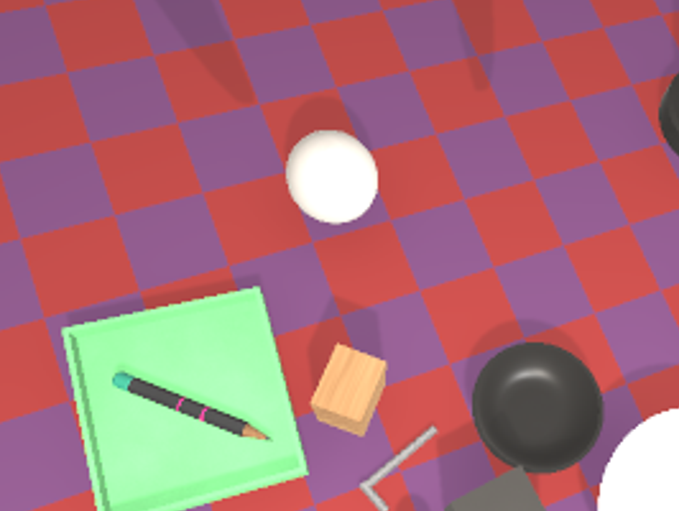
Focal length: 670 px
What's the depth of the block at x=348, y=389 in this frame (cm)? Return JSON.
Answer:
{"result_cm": 38.1}
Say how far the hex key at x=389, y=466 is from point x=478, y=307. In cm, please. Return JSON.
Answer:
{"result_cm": 12.3}
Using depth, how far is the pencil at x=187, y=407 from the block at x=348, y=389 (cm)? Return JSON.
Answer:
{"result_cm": 9.9}
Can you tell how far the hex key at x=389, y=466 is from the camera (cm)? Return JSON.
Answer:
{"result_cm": 39.9}
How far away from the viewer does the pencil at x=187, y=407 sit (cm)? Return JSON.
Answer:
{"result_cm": 41.6}
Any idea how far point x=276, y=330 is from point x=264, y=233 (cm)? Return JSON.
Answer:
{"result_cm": 6.8}
